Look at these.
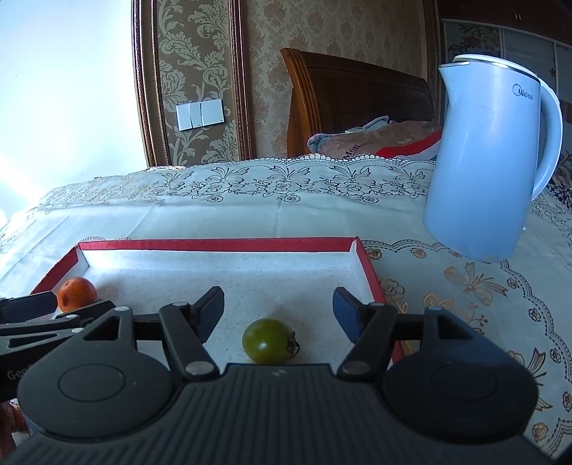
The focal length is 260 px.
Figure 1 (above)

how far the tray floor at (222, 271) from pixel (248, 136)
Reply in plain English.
Straight-line distance, the tray floor at (222, 271) to pixel (248, 136): 86.8 cm.
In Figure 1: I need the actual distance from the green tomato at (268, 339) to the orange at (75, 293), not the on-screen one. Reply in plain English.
The orange at (75, 293) lies at a distance from the green tomato at (268, 339) of about 18.0 cm.
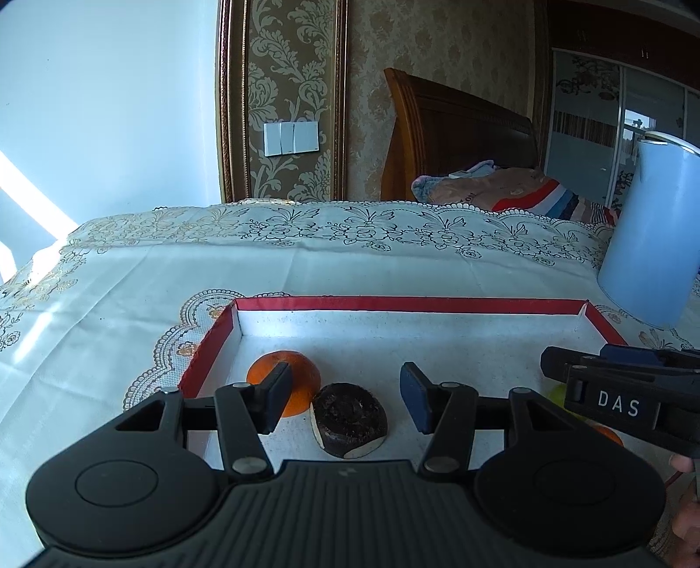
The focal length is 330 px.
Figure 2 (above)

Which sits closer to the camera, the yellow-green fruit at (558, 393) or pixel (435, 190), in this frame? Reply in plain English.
Between the yellow-green fruit at (558, 393) and pixel (435, 190), the one that comes first in depth is the yellow-green fruit at (558, 393).
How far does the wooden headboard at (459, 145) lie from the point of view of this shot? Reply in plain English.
The wooden headboard at (459, 145) lies at roughly 127.2 cm from the camera.
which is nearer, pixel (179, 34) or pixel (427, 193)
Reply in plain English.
In the comparison between pixel (179, 34) and pixel (427, 193), the closer to the camera is pixel (179, 34).
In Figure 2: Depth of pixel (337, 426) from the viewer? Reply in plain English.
Pixel (337, 426) is at a depth of 15.9 cm.
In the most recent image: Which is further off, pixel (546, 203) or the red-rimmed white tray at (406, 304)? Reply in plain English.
As for pixel (546, 203) and the red-rimmed white tray at (406, 304), the farther away is pixel (546, 203).
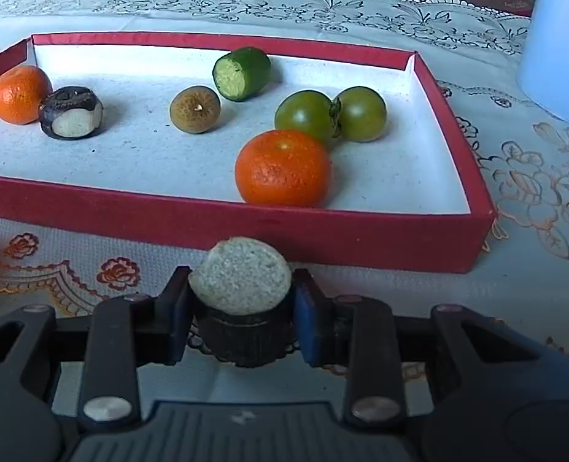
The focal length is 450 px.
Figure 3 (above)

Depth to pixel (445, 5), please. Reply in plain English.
The camera is separated from pixel (445, 5) by 56.3 cm.
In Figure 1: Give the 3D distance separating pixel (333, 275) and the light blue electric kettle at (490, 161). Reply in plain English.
Taking depth into account, pixel (333, 275) and the light blue electric kettle at (490, 161) are 21.2 cm apart.
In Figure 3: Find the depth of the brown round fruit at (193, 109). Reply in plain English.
Relative to the camera, the brown round fruit at (193, 109) sits at a depth of 24.9 cm.
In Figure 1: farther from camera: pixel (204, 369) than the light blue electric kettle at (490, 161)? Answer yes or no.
no
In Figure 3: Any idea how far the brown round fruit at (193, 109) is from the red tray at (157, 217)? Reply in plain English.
The brown round fruit at (193, 109) and the red tray at (157, 217) are 9.5 cm apart.
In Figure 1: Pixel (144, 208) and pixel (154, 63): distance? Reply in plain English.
Measured point to point, pixel (144, 208) and pixel (154, 63) are 57.8 cm apart.
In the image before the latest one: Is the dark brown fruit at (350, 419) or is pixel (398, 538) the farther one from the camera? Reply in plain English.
Between pixel (398, 538) and the dark brown fruit at (350, 419), the one that lies farther from the camera is the dark brown fruit at (350, 419).
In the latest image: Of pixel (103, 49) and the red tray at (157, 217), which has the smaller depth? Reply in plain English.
Between pixel (103, 49) and the red tray at (157, 217), the lens is nearest to the red tray at (157, 217).
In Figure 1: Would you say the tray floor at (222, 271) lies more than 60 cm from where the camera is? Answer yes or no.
no
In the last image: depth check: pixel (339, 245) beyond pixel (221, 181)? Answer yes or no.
no
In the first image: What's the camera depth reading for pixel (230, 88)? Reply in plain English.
The depth at pixel (230, 88) is 88.1 cm.
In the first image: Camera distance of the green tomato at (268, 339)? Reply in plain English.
The green tomato at (268, 339) is at a depth of 15.4 cm.
